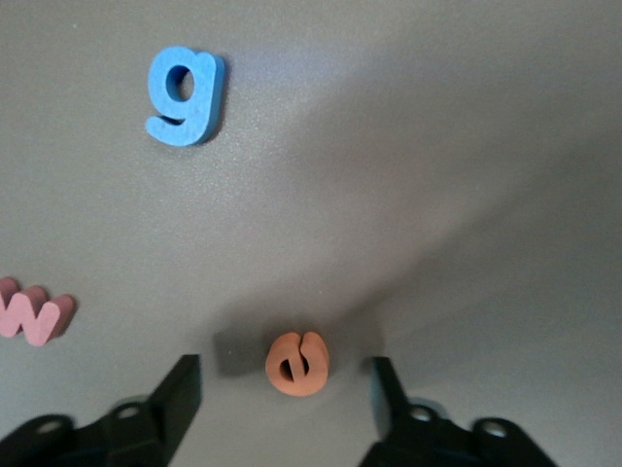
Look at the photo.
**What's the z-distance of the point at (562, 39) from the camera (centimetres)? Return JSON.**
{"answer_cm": 12}

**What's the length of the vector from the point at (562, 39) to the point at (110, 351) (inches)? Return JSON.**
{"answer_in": 8}

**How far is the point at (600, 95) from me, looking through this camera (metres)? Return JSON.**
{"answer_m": 0.12}

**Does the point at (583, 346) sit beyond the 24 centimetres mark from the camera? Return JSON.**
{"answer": false}

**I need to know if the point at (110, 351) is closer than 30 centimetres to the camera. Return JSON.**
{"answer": true}

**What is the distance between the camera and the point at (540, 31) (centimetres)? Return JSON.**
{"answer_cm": 12}

